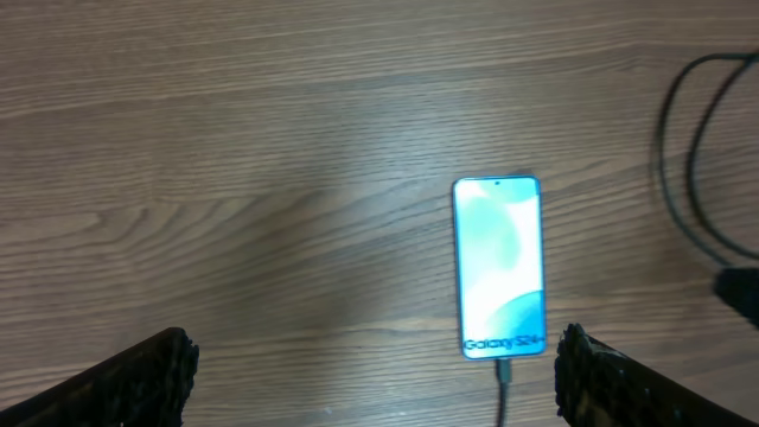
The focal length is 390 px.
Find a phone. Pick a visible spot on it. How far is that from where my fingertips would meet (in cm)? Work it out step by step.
Where the fingertips would meet: pixel (376, 350), depth ≈ 9.5 cm
Phone: pixel (496, 201), depth ≈ 33.3 cm
Forward = object depth − fingertip depth = 33.3 − 9.5 = 23.8 cm
Right of the fingertips ≈ 10.1 cm
Down from the fingertips ≈ -4.5 cm
Total distance = √(forward² + right² + down²) = √(23.8² + 10.1² + (-4.5)²) = 26.2 cm
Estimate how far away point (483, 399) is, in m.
0.34
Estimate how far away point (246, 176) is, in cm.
32.7
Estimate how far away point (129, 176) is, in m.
0.32
